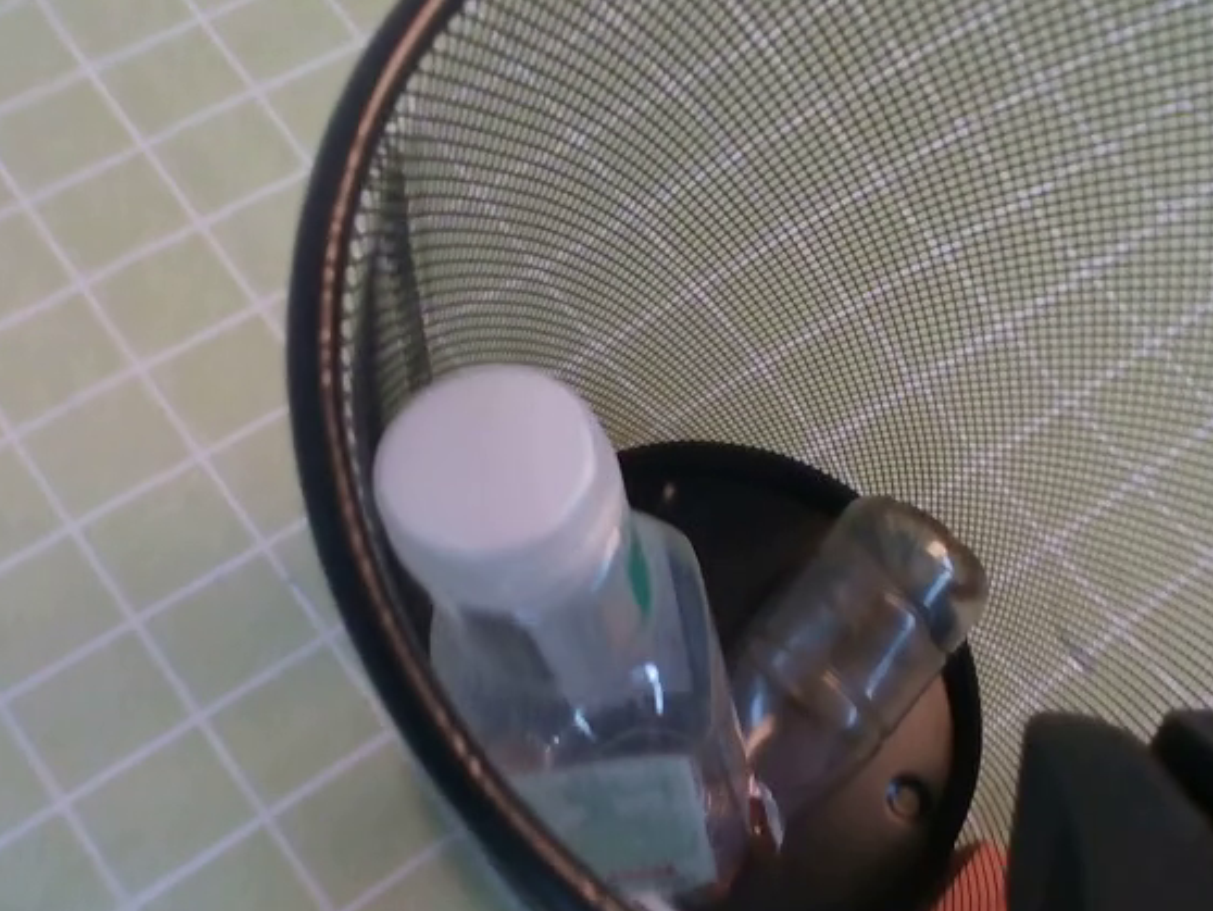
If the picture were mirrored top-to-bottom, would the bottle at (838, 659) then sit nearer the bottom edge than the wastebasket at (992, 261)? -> No.
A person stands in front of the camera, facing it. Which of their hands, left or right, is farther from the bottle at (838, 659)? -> Right.
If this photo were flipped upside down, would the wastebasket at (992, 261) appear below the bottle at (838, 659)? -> Yes.
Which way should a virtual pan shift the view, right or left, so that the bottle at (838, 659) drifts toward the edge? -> Left.
